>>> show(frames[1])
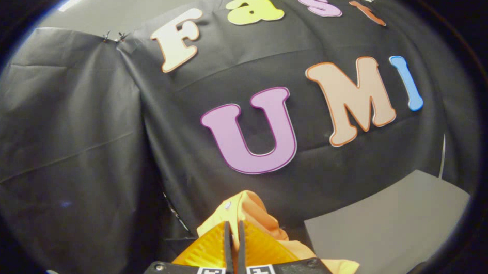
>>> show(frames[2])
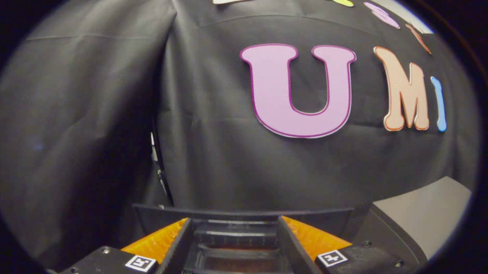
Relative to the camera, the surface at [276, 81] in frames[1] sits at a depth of 49.8 centimeters.
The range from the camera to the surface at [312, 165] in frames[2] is 43.9 centimeters.
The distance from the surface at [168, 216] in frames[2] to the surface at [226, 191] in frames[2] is 29.7 centimeters.
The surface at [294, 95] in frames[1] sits 49.8 centimeters from the camera.
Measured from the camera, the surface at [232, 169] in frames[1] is 59.5 centimeters away.
